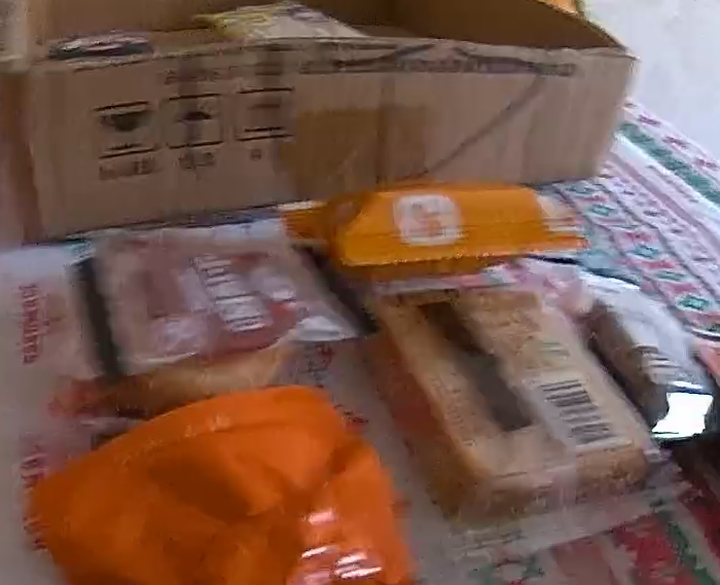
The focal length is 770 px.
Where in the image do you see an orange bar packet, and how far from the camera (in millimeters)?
[435, 226], 209 millimeters

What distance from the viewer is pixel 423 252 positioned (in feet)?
0.68

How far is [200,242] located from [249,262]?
18mm

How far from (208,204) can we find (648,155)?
26.6 cm

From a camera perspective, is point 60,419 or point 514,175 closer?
point 60,419

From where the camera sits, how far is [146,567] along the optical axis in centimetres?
12.3

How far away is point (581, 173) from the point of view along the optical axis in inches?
13.11

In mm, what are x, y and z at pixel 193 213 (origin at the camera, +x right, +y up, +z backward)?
(-59, 30, -273)

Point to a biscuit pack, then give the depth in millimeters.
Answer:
[508, 402], 188 millimeters

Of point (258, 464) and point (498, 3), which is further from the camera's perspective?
point (498, 3)

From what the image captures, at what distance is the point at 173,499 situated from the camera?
130 mm

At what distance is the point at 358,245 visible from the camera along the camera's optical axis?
0.20 meters

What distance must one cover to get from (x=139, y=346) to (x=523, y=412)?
9.5 cm

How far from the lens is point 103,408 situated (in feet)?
0.58

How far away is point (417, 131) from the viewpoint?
0.29m

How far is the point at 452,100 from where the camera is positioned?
11.18 inches

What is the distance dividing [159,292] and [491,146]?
16.3 centimetres

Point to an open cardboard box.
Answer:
[313,113]

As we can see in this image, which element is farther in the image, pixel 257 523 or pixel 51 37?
pixel 51 37

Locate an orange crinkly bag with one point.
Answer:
[259, 578]

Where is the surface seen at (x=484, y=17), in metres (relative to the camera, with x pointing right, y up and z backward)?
(0.074, 0.156, -0.410)

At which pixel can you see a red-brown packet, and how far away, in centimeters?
(219,308), 19.2 centimeters
